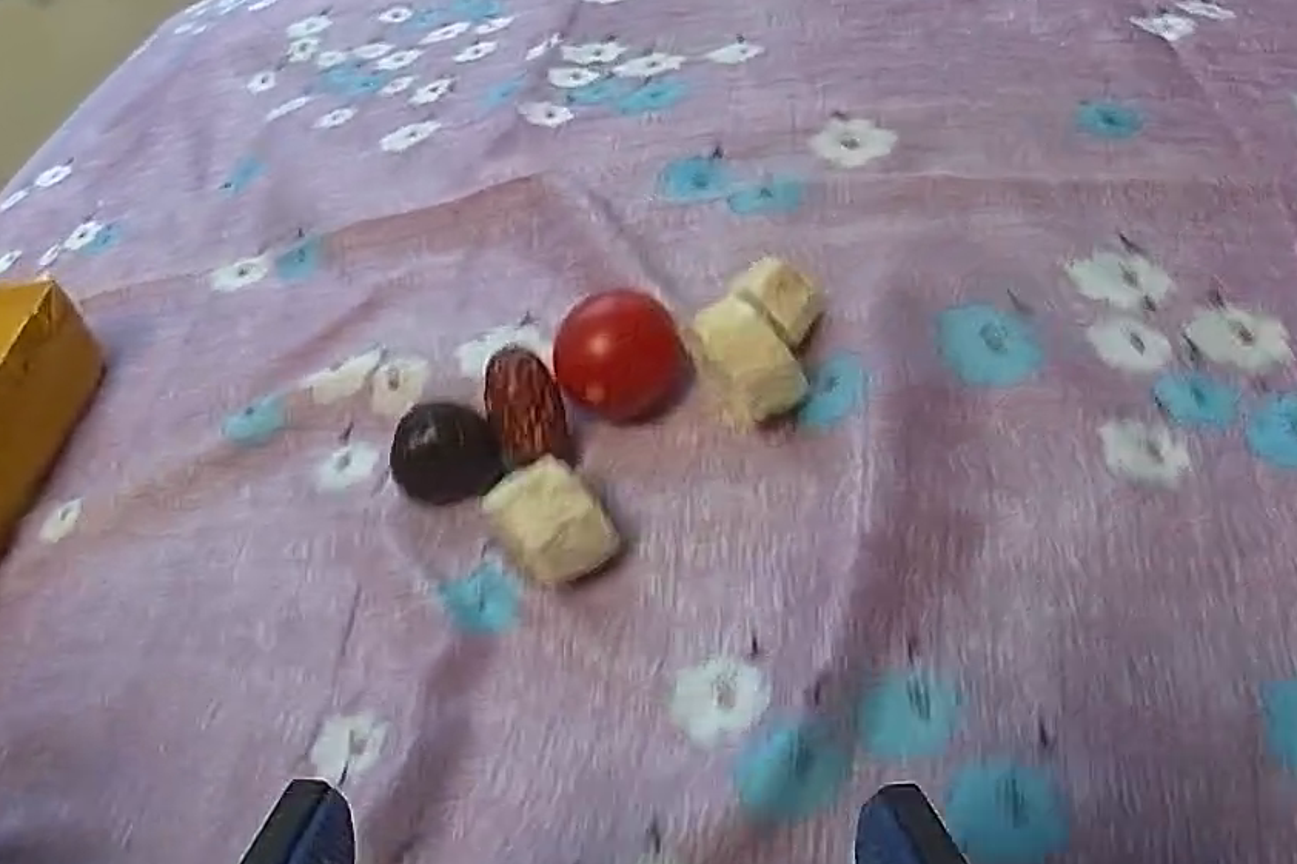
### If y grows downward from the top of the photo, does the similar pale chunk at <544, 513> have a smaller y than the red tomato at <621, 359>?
no

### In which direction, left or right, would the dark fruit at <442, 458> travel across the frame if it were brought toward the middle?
right

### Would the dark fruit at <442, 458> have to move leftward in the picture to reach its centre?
no

